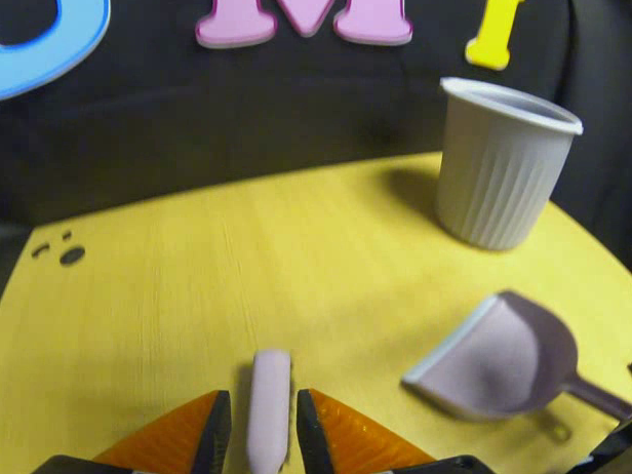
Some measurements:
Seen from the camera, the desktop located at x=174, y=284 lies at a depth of 429 mm.
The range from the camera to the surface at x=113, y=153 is 461 mm.
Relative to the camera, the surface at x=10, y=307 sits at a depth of 355 mm.
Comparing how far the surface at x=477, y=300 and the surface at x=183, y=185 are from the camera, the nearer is the surface at x=477, y=300.
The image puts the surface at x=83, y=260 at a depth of 459 mm.
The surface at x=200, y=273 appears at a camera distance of 448 mm.
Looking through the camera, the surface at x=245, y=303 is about 407 mm away.
